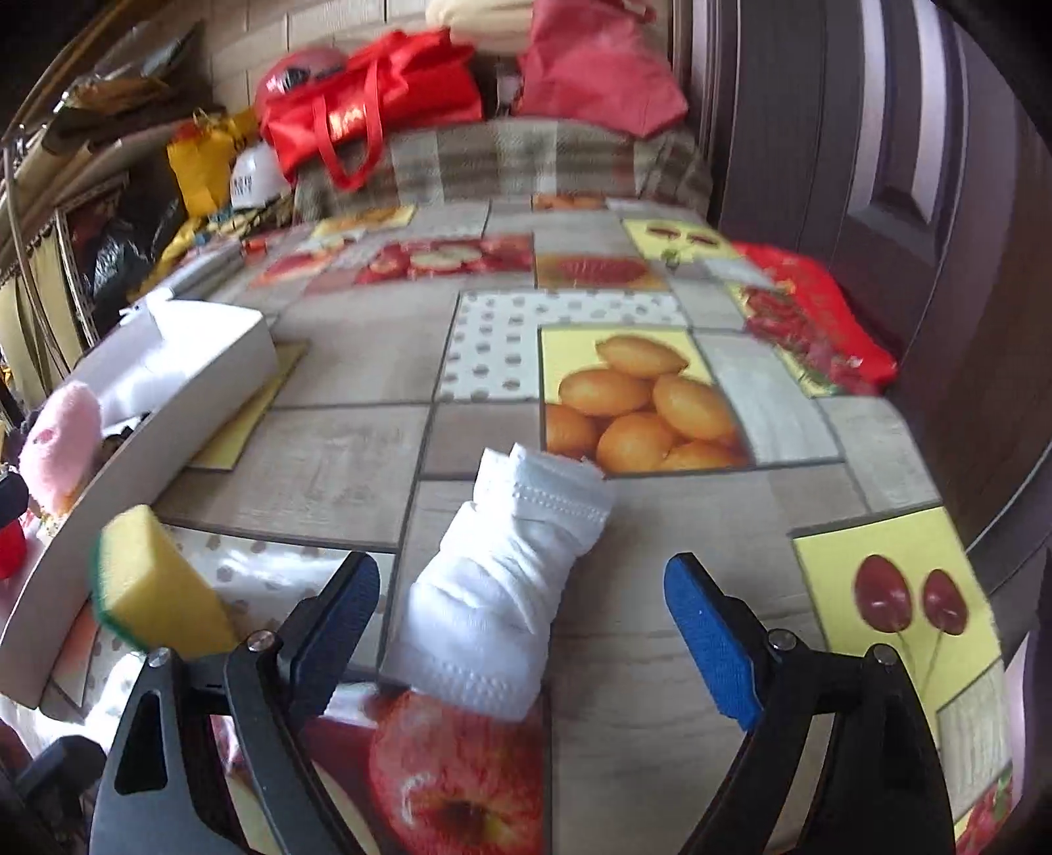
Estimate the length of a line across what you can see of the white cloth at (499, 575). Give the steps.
Actual size ≈ 3.8 cm
Edge pixels: (439, 552), (559, 599)
Apparent size = √((559 − 439)² + (599 − 552)²) = 129 px
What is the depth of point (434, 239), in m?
0.39
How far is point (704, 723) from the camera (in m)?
0.09
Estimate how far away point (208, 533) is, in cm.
14.5
